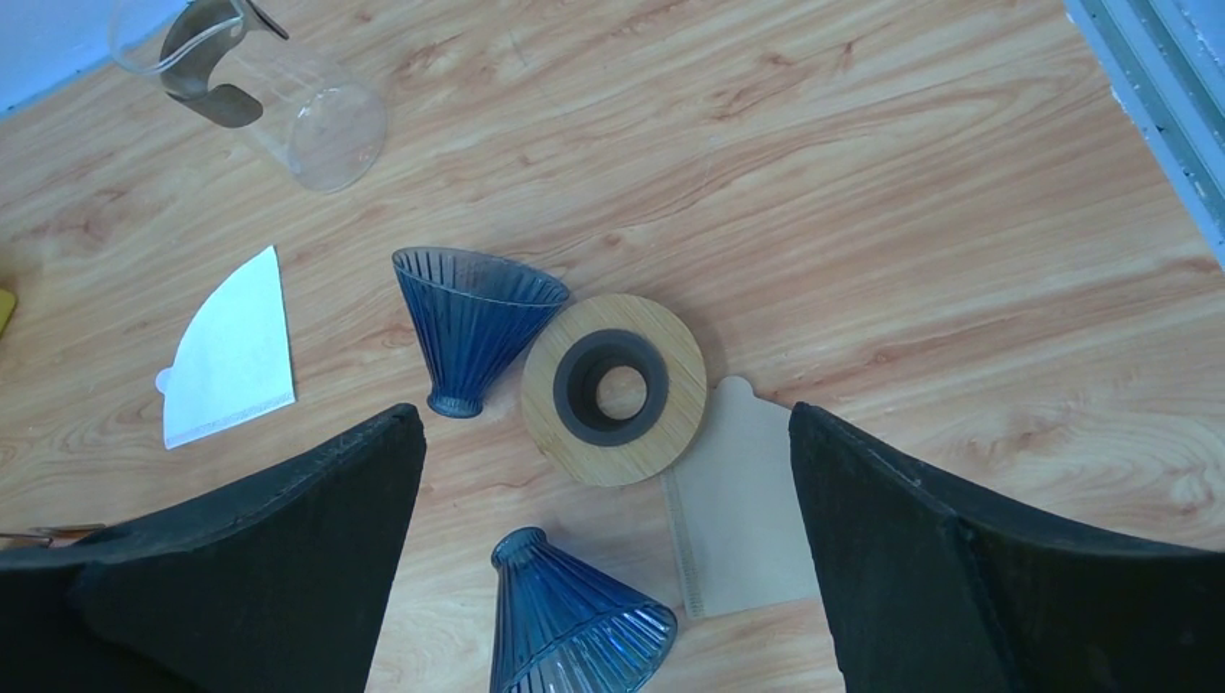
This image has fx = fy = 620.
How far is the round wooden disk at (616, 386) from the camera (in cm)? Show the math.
Actual span ≈ 9.7 cm
Edges: (557, 465), (671, 314)
Span in the image = √((671 − 557)² + (465 − 314)²) = 189 px
Depth = focal length × actual span / span in the image = 620 × 9.7 / 189 = 31.8 cm
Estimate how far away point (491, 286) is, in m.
0.338
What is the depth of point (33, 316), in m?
0.498
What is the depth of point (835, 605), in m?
0.118
